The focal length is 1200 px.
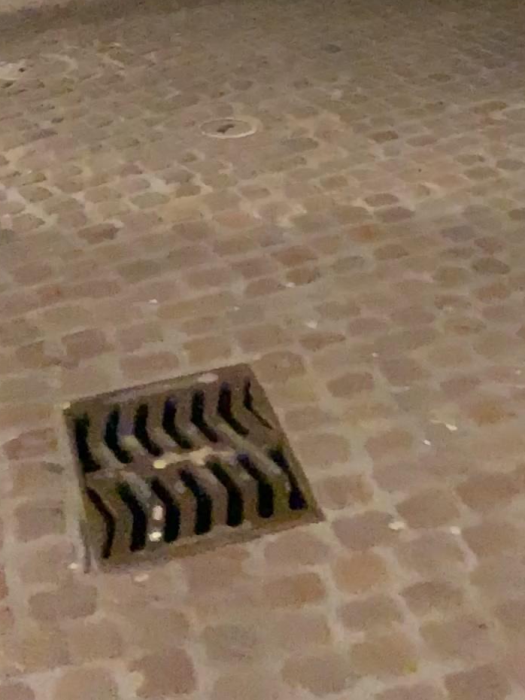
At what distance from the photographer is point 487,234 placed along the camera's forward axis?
2954 millimetres

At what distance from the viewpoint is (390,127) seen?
3.63 meters

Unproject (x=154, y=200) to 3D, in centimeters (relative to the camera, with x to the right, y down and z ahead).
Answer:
(-29, -40, 321)

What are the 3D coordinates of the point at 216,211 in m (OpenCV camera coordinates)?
(-0.12, -0.36, 3.14)

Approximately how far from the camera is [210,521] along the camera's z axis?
2085 millimetres

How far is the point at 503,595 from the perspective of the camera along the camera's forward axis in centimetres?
186

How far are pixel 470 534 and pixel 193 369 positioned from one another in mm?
751

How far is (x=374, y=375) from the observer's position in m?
2.44

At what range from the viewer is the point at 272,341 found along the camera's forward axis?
8.46 ft

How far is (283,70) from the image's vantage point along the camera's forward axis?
4.14 m

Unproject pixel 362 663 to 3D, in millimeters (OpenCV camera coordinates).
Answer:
(146, 446, 1767)

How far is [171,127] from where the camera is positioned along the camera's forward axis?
3.69 metres

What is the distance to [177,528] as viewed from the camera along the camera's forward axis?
6.82 ft
